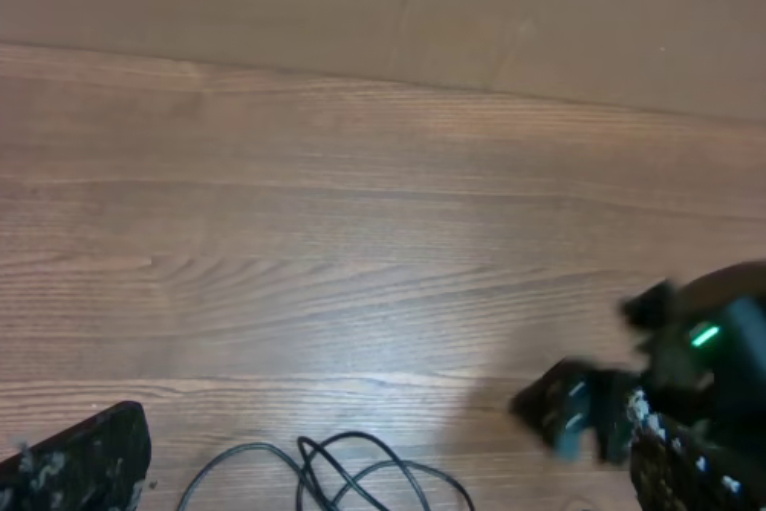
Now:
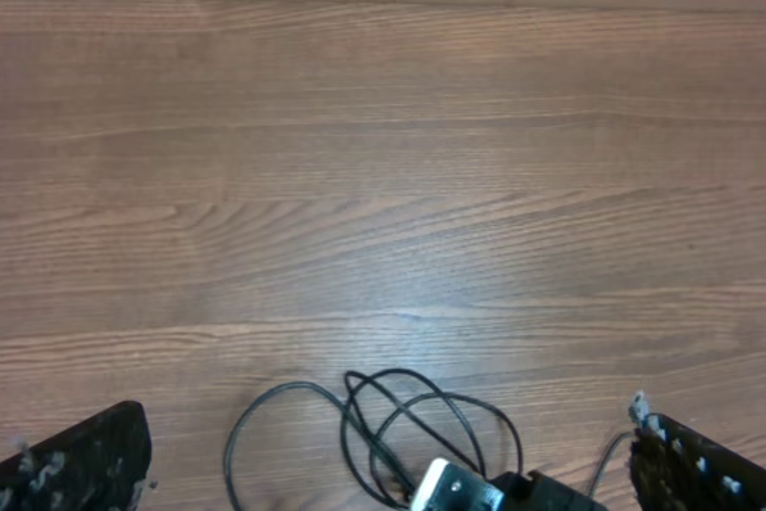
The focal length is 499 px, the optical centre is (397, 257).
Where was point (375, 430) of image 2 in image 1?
[331, 497]
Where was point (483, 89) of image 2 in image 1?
[459, 166]
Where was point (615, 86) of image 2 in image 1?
[580, 172]
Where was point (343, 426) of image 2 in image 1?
[299, 491]
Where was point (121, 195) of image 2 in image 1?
[98, 242]
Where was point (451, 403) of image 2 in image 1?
[408, 472]
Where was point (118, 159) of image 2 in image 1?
[99, 207]
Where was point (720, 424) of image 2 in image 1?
hidden
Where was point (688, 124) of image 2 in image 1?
[646, 212]
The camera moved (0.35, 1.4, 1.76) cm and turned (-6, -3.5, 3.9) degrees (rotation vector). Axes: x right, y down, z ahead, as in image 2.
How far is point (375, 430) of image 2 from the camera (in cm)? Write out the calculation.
Same point in image 1: (331, 497)
Lens distortion: small
With the camera's turn undone = (331, 497) rotated by (6, 3.5, -3.9) degrees = (378, 437)
Parallax in y = 437 - 430 = 7 px, too small to triangulate
Depth ≈ 47.3 cm
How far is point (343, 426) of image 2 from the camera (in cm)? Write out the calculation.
Same point in image 1: (299, 491)
Lens distortion: small
With the camera's turn undone = (299, 491) rotated by (6, 3.5, -3.9) degrees = (347, 433)
Parallax in y = 433 - 426 = 7 px, too small to triangulate
Depth ≈ 46.9 cm
